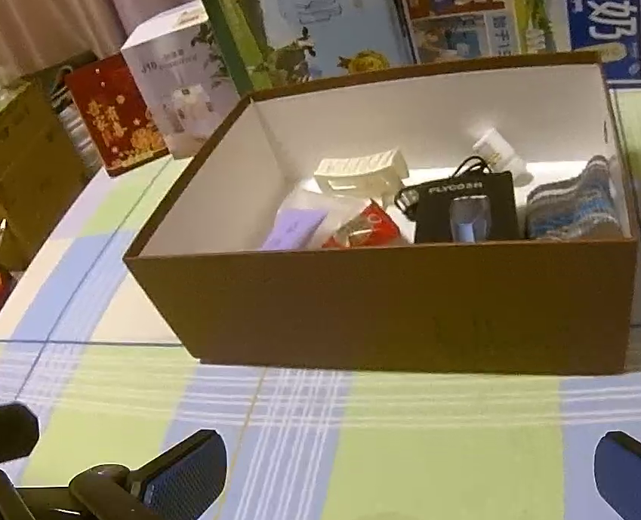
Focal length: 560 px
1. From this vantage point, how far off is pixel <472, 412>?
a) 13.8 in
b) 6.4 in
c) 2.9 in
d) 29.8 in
a
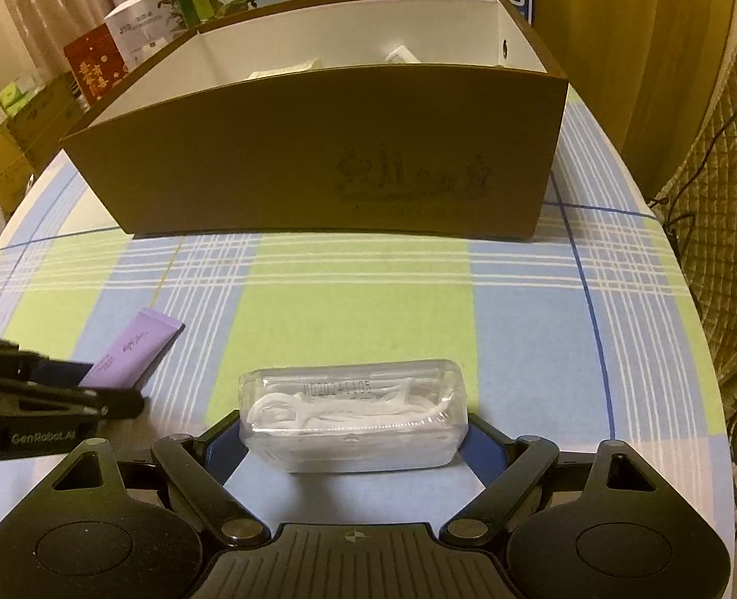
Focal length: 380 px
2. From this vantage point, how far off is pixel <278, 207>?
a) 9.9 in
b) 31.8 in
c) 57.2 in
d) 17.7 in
a
